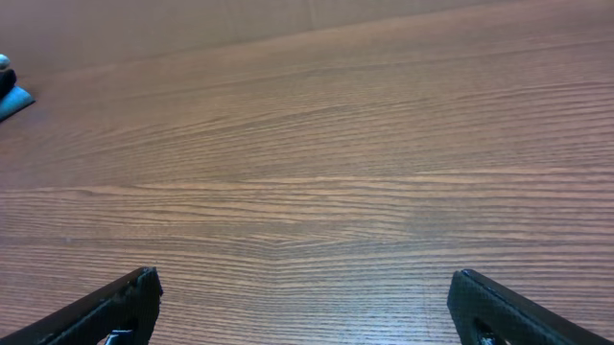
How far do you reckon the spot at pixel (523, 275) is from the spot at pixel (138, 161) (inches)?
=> 16.4 inches
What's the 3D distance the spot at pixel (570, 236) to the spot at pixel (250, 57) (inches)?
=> 19.6 inches
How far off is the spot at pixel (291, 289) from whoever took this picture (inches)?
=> 9.4 inches
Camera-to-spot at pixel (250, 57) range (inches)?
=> 21.6 inches
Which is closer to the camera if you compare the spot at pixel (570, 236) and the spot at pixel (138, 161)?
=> The spot at pixel (570, 236)
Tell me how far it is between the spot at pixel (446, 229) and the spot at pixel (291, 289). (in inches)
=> 5.1 inches
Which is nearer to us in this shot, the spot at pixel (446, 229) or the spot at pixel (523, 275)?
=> The spot at pixel (523, 275)
